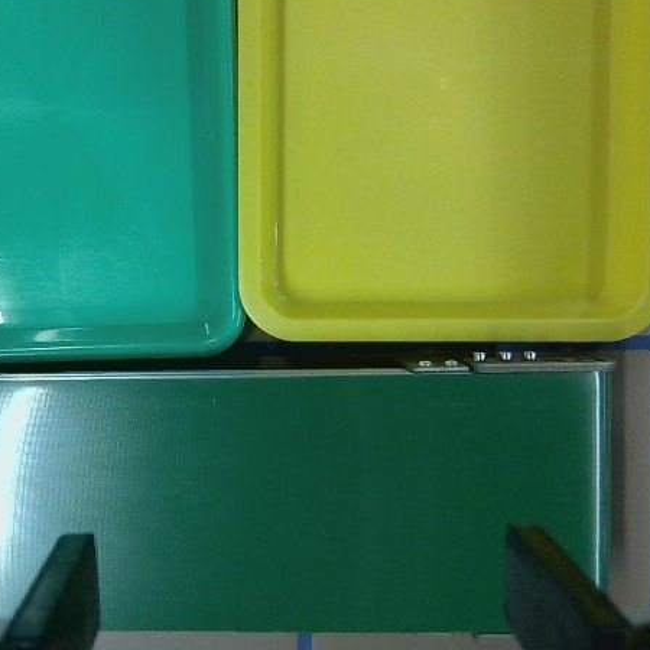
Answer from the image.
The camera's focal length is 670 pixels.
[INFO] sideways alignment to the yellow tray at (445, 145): right by 12 centimeters
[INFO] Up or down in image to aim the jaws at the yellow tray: up
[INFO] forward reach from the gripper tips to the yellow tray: 30 centimeters
